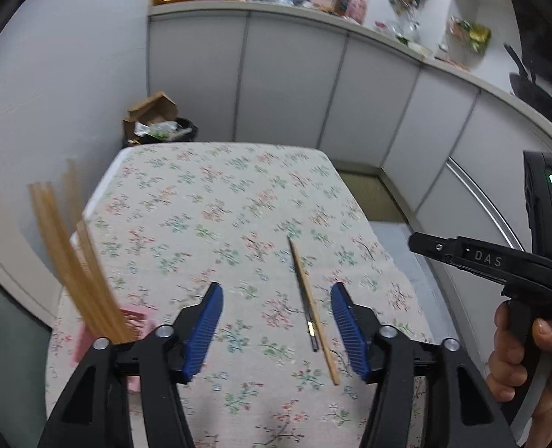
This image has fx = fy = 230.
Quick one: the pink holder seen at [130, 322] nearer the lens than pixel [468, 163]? yes
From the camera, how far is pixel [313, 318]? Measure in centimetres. 29.6 cm
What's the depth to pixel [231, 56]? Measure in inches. 28.1 in
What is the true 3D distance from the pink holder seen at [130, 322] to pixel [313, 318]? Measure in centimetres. 23.1 cm
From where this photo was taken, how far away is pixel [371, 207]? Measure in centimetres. 104.0 cm
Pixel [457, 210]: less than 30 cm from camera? no
